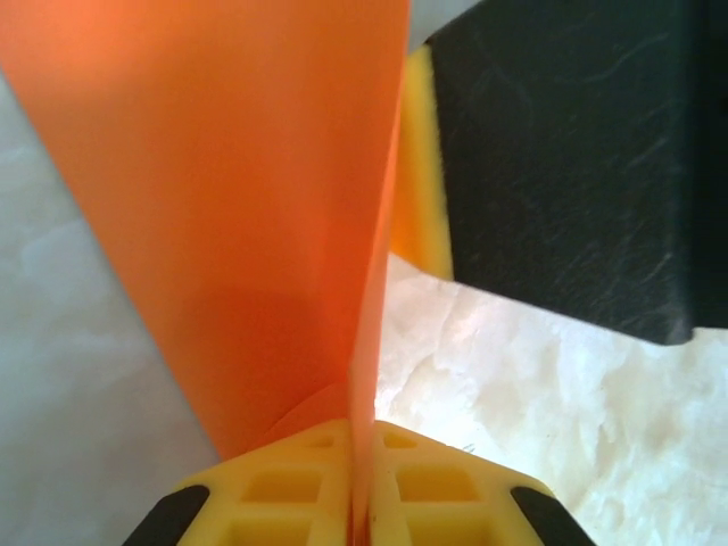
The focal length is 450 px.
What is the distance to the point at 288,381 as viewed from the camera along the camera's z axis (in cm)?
9.8

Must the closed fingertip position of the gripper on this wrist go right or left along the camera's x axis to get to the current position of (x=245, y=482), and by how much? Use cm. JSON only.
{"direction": "left", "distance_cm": 1.7}

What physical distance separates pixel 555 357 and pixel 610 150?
0.353ft

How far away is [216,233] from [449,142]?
4.9cm

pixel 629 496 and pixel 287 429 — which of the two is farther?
pixel 629 496

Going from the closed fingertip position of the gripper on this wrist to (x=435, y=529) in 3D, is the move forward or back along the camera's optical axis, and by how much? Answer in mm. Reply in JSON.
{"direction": "back", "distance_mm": 36}

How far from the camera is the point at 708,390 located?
20.7 cm

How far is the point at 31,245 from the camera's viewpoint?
0.074m

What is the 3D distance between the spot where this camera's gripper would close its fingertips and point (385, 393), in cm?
2.0

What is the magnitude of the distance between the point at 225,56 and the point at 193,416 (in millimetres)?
72

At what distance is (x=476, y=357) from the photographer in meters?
0.128

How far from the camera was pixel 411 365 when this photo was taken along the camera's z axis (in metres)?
0.116

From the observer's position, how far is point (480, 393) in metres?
0.129

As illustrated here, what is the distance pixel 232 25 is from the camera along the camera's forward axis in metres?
0.088

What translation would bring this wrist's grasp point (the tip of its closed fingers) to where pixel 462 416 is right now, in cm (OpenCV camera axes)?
(2.9, 0.5, 3.3)

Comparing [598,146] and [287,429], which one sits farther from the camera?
[287,429]

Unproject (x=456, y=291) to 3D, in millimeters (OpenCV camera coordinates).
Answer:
(27, 4, 123)

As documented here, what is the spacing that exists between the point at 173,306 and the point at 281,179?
3.4 cm

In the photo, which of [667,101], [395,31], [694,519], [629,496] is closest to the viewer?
[667,101]

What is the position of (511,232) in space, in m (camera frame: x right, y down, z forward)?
(0.022, -0.006, 0.064)

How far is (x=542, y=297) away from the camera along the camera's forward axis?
6.4cm

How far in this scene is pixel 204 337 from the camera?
0.089 m

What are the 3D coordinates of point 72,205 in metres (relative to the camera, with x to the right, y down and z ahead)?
(-0.049, -0.012, 0.077)

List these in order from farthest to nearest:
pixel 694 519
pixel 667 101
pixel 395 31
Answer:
pixel 694 519 → pixel 395 31 → pixel 667 101

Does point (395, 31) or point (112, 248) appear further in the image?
point (395, 31)

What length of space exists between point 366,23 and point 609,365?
14.2 cm
